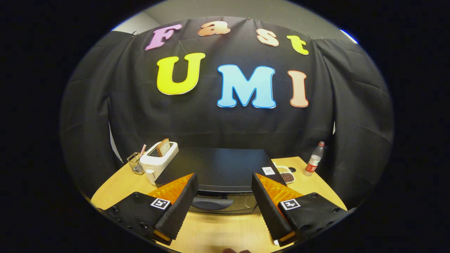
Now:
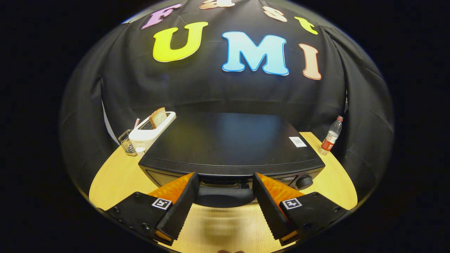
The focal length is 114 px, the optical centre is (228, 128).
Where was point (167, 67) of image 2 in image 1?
[170, 98]
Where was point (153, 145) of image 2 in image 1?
[164, 171]
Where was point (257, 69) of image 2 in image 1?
[247, 104]
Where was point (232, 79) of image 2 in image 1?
[225, 114]
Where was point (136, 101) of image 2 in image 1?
[141, 125]
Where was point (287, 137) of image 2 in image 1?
[261, 168]
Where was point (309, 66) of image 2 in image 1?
[296, 94]
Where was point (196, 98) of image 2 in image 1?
[194, 130]
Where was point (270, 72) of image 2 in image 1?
[258, 106]
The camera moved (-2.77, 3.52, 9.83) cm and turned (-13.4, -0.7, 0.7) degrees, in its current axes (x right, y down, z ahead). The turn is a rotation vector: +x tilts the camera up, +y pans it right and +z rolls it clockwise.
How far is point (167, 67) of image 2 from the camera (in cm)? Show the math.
Match in image 1: (170, 98)
Lens distortion: too large to triangulate
Estimated depth ≈ 42.4 cm
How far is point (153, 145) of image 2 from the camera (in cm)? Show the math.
Match in image 1: (164, 171)
Lens distortion: too large to triangulate
Estimated depth ≈ 17.1 cm
